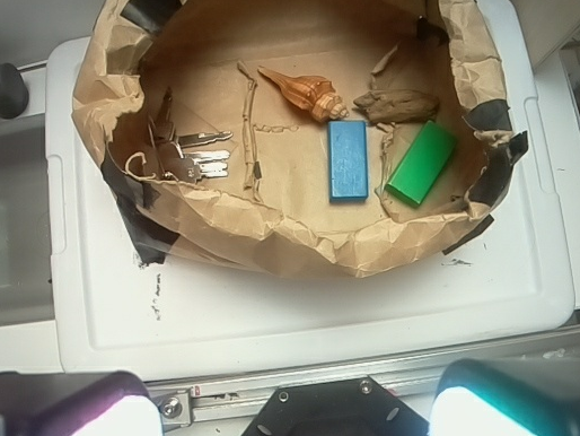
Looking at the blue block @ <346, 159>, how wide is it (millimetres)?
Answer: ~30 mm
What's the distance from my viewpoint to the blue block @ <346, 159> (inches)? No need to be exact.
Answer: ~11 in
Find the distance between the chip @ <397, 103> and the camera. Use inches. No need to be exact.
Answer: ~11 in
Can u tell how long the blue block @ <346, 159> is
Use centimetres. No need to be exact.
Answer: ~6 cm
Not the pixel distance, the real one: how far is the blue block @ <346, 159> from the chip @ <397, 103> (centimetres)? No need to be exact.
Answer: ~6 cm
